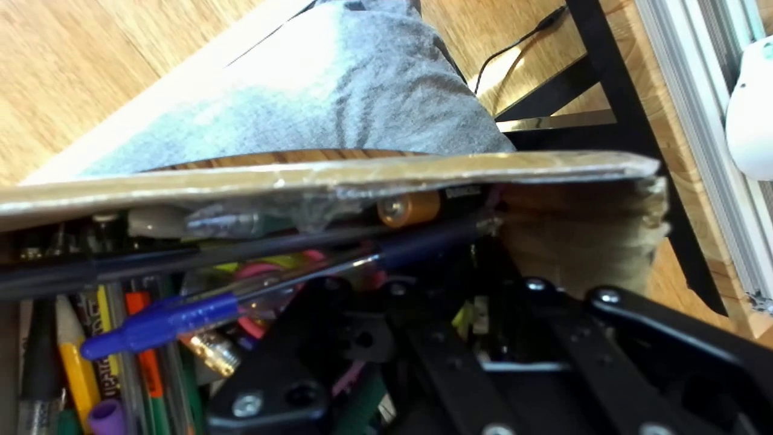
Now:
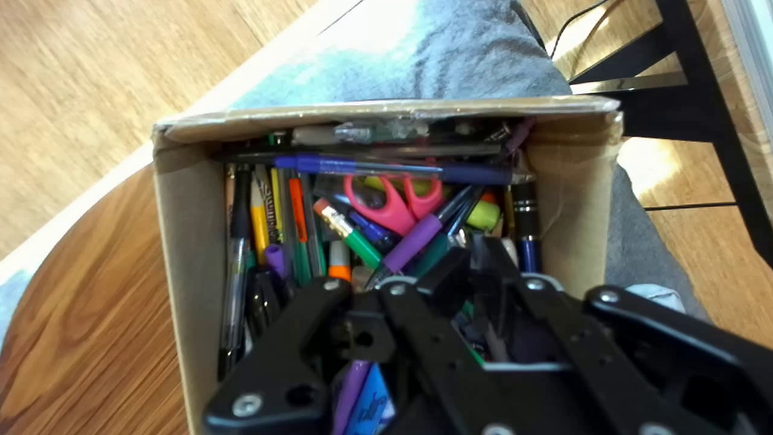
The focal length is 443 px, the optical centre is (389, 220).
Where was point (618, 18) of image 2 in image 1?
[533, 58]
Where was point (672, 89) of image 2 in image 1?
[598, 127]
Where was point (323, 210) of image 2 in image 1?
[193, 338]
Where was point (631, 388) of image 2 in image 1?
on the gripper
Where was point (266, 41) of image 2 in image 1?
[164, 74]
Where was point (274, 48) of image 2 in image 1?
[171, 82]
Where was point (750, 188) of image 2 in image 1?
[685, 226]
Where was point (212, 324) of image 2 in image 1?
out of view
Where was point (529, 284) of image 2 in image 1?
on the gripper
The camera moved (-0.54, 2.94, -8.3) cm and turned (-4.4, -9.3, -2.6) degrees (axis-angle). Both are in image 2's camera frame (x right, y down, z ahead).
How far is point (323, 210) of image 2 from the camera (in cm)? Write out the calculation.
In image 1: (193, 338)
Lens distortion: small
Without the rotation = (193, 338) rotated by (4.4, 9.3, 2.6) degrees = (272, 290)
Disparity in y = 290 - 210 = 80 px
Pixels from centre = 290 - 220 = 70 px
Depth = (focal length × move down - pixels from centre × move ahead) / disparity = (443 × 2.94 - 70 × (-8.3)) / 80 = (1302.42 - (-581)) / 80 = 1883.42 / 80 = 23.5 cm
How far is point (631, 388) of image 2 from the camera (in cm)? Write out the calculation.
In image 1: it moves with the camera, so can't triangulate
Depth by eye ≈ 7.8 cm
